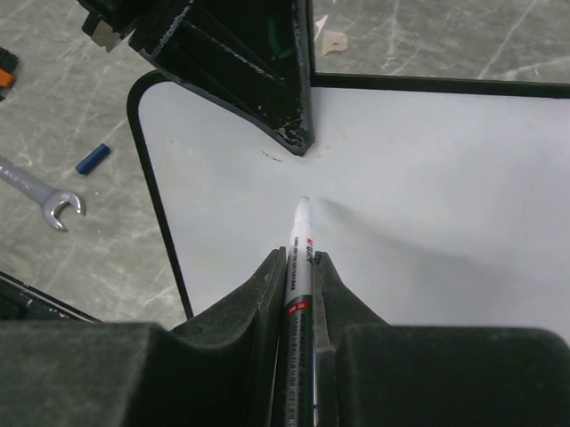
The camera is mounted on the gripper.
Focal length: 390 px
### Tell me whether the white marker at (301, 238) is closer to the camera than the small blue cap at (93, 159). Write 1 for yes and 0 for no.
1

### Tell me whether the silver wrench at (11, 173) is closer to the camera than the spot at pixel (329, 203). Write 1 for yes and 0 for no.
0

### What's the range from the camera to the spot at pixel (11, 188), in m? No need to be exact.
Roughly 0.46 metres.

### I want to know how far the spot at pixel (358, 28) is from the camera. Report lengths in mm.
That's 462 millimetres.

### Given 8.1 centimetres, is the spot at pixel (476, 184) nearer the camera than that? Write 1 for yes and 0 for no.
0

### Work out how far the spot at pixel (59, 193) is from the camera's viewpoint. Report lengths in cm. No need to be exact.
Close to 44 centimetres.

